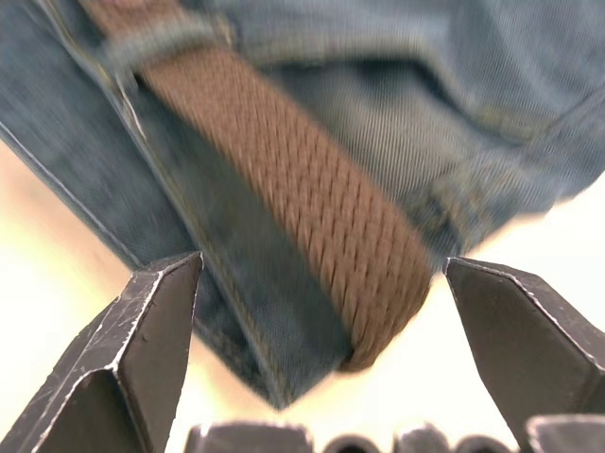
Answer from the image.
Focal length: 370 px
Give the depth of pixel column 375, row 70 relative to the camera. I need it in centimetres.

15

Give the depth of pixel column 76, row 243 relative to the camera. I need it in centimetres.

13

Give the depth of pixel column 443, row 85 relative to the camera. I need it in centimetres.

15

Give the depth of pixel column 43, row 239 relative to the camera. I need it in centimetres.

13

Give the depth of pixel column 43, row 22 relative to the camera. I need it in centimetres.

12

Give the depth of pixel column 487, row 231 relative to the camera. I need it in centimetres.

13

